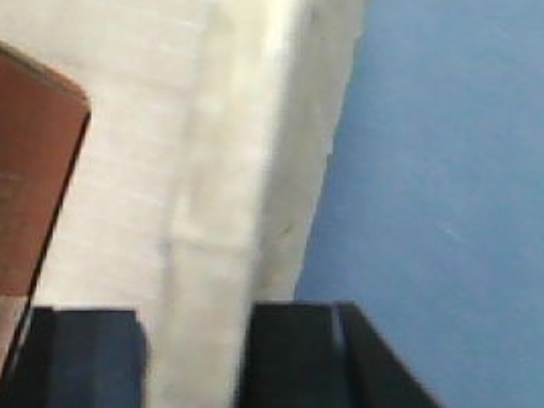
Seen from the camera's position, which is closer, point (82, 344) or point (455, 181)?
point (82, 344)

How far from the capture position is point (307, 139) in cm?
11.7

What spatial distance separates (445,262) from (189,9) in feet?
1.095

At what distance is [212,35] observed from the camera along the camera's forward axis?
0.280 feet

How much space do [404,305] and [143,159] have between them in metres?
0.309

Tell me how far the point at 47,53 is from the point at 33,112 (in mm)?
57

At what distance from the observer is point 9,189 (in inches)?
8.69

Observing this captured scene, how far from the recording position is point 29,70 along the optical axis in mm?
215

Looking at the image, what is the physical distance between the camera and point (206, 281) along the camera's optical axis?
8.6 centimetres

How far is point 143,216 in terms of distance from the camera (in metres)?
0.276

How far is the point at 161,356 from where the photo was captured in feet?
0.282

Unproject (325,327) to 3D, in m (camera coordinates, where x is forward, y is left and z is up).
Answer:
(0.102, -0.005, -0.012)

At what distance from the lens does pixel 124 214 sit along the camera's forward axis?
0.899 ft

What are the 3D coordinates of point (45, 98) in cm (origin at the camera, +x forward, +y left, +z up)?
(23.0, 5.3, 2.4)

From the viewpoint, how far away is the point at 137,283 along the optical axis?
0.273 meters

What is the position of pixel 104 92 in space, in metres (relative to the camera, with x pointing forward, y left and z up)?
(0.276, 0.047, 0.031)

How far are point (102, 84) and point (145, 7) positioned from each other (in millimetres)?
25

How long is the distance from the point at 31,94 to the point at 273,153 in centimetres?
14.3
